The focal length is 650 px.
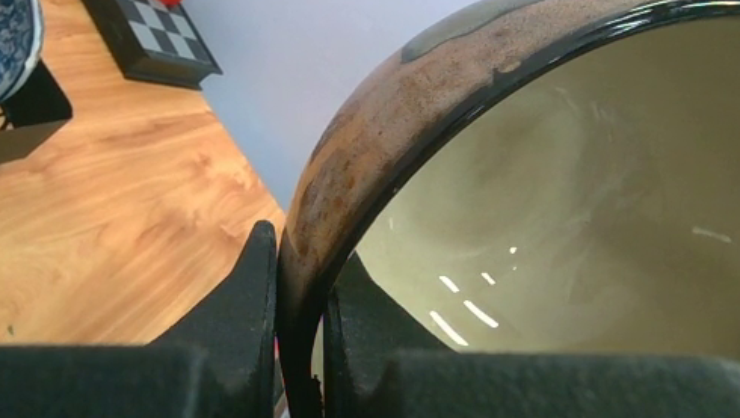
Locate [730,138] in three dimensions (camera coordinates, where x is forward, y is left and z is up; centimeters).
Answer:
(15.2, -8.0, 1.6)

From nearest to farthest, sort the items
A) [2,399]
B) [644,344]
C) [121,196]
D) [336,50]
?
[2,399], [644,344], [121,196], [336,50]

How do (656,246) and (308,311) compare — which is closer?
(308,311)

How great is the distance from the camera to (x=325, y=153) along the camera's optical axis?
11.4cm

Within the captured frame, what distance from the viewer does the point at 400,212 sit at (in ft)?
0.54

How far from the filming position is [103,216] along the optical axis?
0.51m

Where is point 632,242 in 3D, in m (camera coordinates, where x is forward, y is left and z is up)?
(0.175, -0.066, -0.008)

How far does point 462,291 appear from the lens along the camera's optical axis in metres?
0.17

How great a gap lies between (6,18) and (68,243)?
6.48 inches

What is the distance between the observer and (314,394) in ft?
0.35

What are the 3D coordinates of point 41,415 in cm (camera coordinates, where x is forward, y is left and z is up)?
(3.2, 1.6, -1.0)

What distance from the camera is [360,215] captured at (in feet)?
0.32

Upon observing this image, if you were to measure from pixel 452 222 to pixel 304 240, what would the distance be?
71mm

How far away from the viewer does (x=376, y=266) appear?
16.0 cm

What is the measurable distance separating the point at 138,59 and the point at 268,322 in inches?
25.05

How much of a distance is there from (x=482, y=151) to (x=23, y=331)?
0.34 m

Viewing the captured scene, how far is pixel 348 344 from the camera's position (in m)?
0.08

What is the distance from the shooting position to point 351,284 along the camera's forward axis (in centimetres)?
10.7

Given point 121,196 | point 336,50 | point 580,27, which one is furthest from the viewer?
point 336,50

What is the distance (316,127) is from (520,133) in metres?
0.69

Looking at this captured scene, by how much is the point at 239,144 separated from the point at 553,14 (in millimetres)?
794

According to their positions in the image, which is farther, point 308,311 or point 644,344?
point 644,344

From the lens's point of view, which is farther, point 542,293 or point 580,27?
point 542,293
